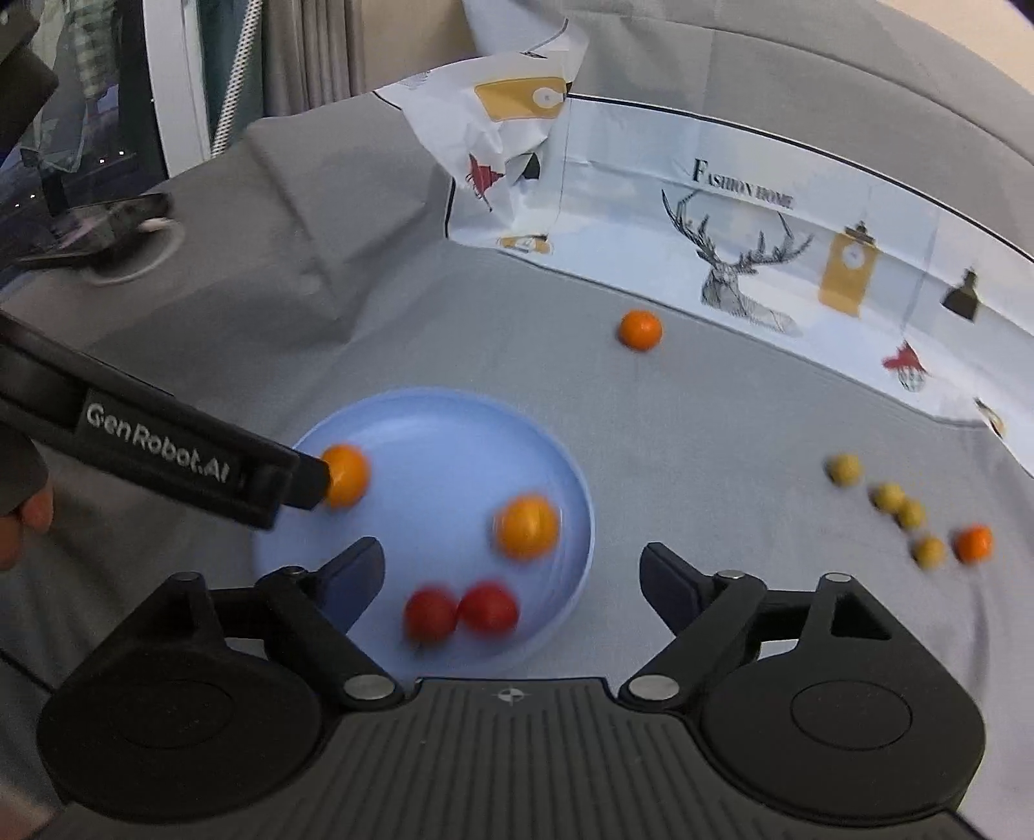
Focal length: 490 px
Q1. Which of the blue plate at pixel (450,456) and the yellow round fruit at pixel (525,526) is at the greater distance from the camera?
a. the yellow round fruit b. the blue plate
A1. b

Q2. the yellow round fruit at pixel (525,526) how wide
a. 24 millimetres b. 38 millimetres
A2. b

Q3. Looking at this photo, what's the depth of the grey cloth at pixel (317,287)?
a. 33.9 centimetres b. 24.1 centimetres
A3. a

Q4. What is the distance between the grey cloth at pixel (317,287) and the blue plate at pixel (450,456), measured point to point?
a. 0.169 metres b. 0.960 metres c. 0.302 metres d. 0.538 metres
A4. a

